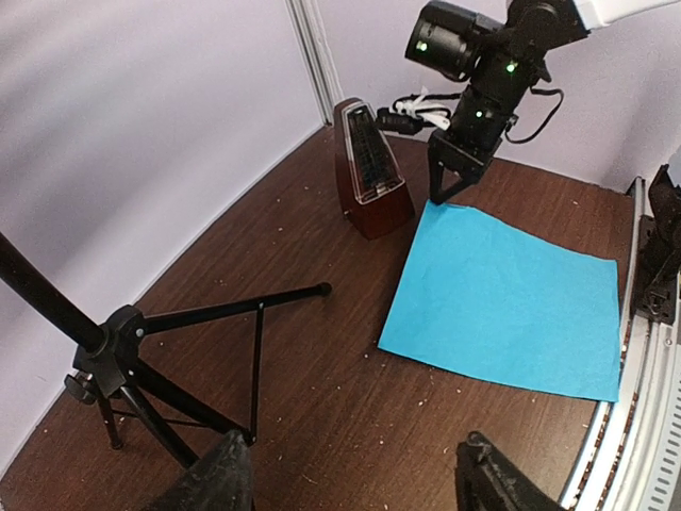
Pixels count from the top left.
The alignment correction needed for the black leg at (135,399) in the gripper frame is 0.14 m to the left and 0.07 m down.
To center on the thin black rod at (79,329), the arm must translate left.
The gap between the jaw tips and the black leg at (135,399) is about 0.17 m.
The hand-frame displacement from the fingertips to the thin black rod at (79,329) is 0.17 m to the left, 0.02 m down and 0.08 m forward.
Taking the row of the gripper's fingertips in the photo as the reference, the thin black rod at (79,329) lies above it.
